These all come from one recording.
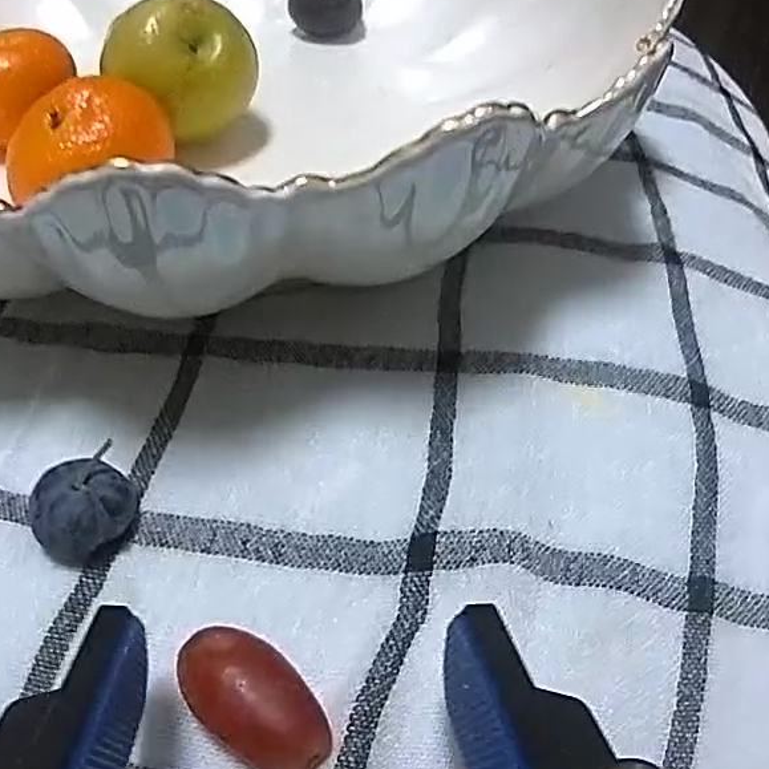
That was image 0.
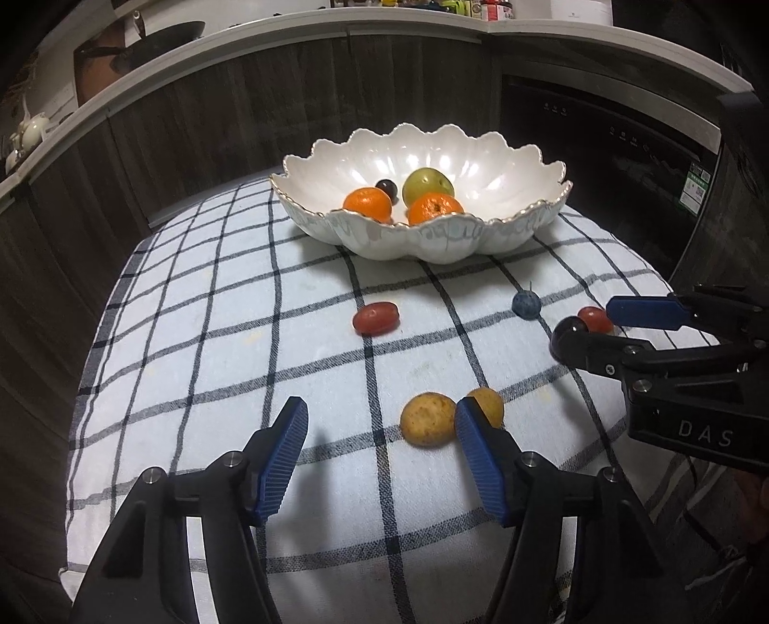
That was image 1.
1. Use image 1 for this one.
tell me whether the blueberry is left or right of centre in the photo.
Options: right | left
right
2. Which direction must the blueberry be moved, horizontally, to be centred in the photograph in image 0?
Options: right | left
right
